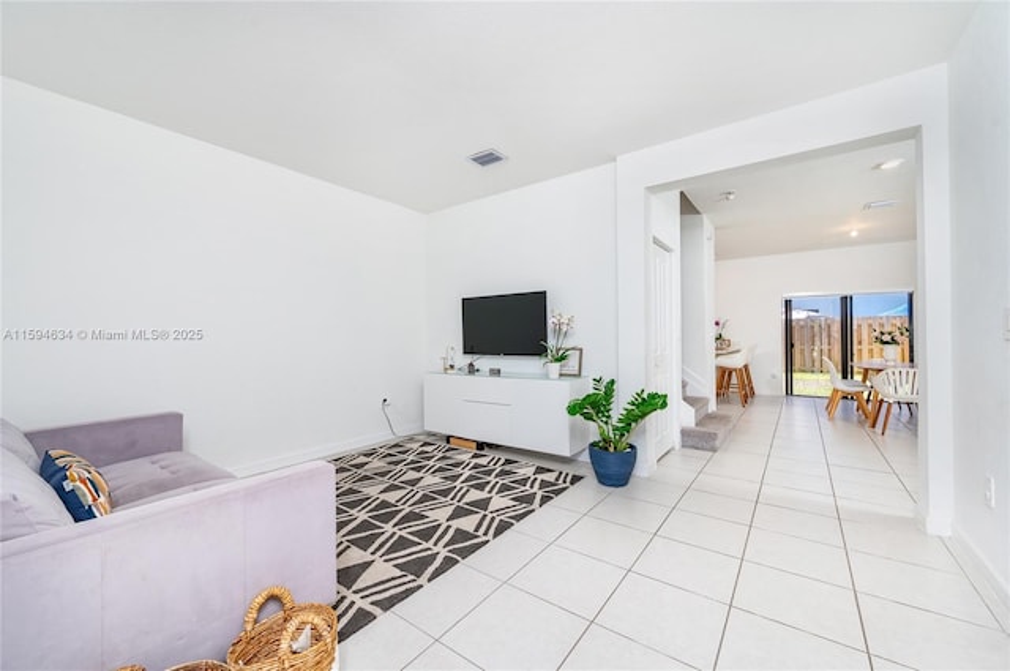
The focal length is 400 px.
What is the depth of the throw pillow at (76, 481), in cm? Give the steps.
Edges: (51, 449), (101, 517)
True span ≈ 30.2 cm
Span in the image = √((101 − 51)² + (517 − 449)²) = 84 px
Distance = focal length × true span ÷ span in the image = 400 × 30.2 ÷ 84 = 143.8 cm
